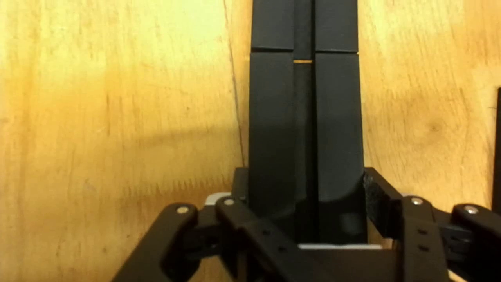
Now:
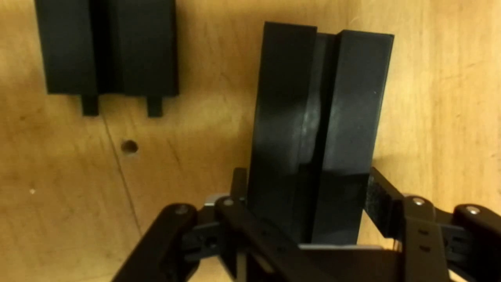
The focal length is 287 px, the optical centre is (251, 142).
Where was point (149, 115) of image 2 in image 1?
out of view
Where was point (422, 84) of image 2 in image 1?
out of view
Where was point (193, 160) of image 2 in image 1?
out of view
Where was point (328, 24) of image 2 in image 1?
hidden
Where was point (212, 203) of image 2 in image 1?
on the gripper
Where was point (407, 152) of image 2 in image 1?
out of view
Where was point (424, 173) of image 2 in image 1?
out of view
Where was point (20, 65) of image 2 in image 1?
hidden
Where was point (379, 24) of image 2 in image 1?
out of view
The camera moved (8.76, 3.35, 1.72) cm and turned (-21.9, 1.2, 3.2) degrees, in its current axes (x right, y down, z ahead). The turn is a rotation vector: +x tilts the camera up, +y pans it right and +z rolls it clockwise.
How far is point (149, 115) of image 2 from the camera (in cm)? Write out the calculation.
Match in image 1: out of view, so can't triangulate
Estimated depth: about 16.2 cm
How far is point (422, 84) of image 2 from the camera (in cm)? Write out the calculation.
Match in image 1: out of view, so can't triangulate
Estimated depth: about 16.9 cm
